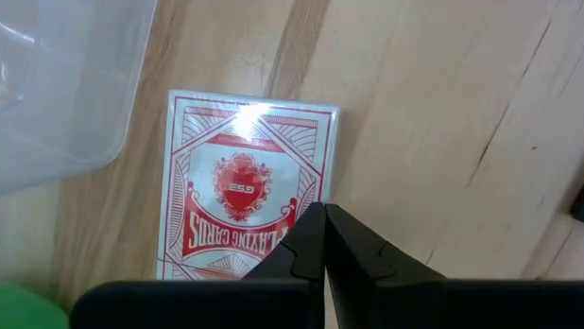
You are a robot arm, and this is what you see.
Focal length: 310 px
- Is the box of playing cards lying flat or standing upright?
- It is lying flat on the wooden surface.
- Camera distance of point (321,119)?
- 11.8 cm
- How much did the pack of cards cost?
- The photo doesn't show what the pack of cards cost, so I can't tell.
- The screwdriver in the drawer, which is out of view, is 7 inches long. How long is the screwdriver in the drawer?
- The screwdriver in the drawer is 7 inches long.
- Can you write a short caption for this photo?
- A red and white box of playing cards lies on a wooden surface beside a translucent plastic container, with a black gripper in front.
